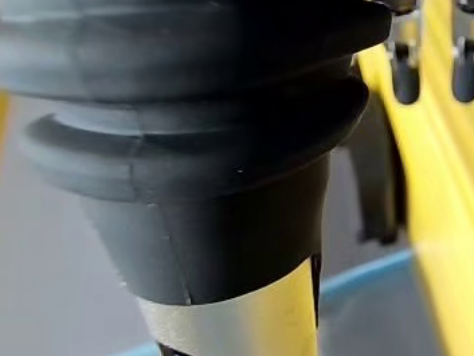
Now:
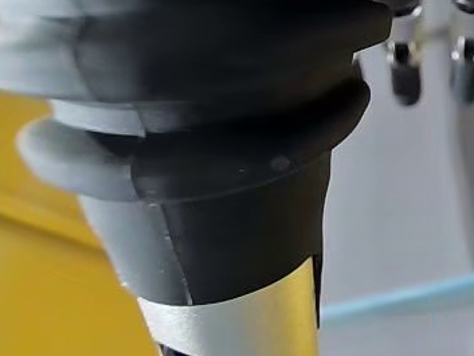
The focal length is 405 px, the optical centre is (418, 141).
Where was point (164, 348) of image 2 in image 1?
on the gripper
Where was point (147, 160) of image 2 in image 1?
on the gripper
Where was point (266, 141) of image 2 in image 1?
on the gripper
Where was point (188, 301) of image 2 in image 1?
on the gripper
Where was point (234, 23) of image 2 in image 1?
on the gripper
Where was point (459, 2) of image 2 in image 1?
on the gripper
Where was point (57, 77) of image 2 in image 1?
on the gripper
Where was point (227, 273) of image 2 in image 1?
on the gripper
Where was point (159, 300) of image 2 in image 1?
on the gripper
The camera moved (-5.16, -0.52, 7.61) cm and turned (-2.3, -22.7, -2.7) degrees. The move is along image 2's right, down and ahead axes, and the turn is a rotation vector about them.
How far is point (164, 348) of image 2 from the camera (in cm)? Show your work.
In image 1: it moves with the camera, so can't triangulate
Depth by eye ≈ 7.9 cm
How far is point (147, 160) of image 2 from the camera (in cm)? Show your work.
In image 1: it moves with the camera, so can't triangulate
Depth by eye ≈ 5.5 cm
